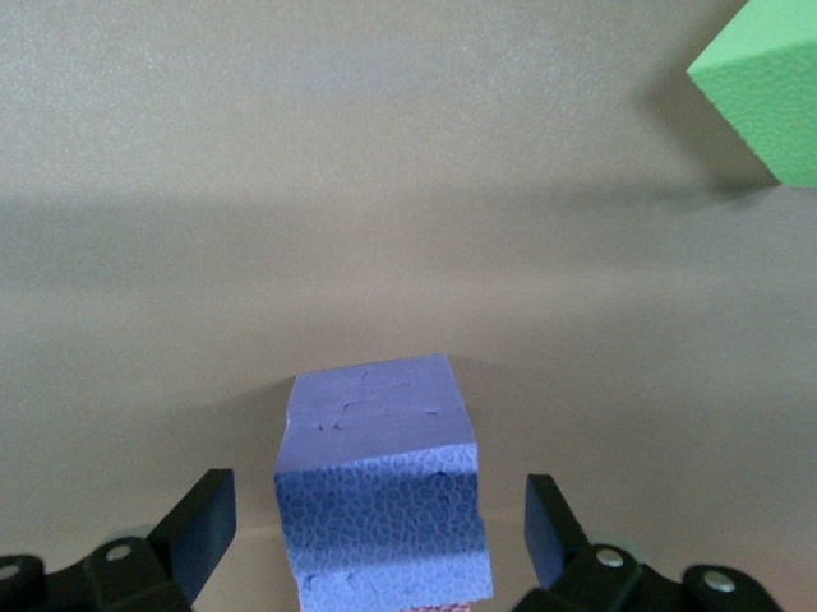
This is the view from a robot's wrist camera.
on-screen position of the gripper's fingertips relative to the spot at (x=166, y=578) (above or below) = above
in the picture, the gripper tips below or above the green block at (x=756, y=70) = below
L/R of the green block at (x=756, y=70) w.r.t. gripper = right
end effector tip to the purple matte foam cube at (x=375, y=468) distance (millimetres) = 40
